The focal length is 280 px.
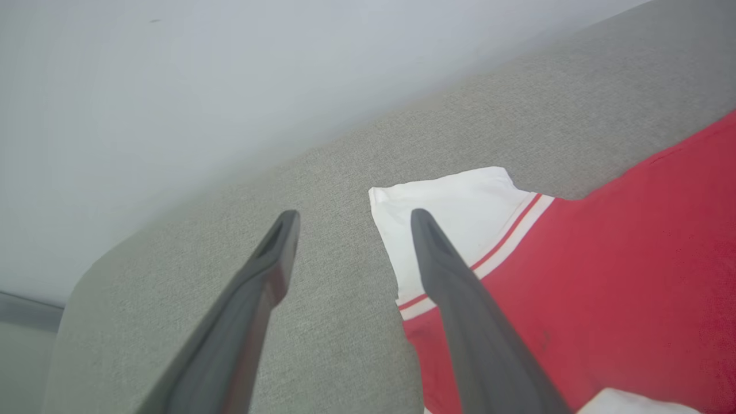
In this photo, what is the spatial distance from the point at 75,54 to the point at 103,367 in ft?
1.278

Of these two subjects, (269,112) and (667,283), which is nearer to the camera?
(667,283)

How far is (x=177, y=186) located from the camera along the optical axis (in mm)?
546

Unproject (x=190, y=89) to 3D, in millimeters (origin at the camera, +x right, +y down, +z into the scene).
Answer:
(-271, -168, 427)

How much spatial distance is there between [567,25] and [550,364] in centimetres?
64.4

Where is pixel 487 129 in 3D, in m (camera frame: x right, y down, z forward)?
(0.145, -0.082, 0.333)

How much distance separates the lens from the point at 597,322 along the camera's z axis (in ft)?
0.651

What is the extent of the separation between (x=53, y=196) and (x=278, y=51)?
495mm

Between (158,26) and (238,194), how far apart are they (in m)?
0.247

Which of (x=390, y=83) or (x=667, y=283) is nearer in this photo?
(x=667, y=283)

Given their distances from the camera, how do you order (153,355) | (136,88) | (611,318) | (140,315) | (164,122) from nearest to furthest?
(611,318) → (153,355) → (140,315) → (136,88) → (164,122)

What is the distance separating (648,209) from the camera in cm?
23.5

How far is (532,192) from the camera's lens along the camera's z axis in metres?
0.268

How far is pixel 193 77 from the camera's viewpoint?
1.365ft

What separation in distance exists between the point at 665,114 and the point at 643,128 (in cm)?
3.9

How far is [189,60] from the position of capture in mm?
397

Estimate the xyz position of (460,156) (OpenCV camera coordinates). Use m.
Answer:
(0.106, -0.047, 0.315)

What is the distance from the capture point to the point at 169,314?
279 mm

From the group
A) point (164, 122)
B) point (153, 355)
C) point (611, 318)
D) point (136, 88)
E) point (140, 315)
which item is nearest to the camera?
point (611, 318)

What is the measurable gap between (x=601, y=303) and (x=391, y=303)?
0.160m

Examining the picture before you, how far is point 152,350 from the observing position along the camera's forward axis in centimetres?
26.2

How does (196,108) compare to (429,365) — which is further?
(196,108)

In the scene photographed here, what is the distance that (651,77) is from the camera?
0.329 metres
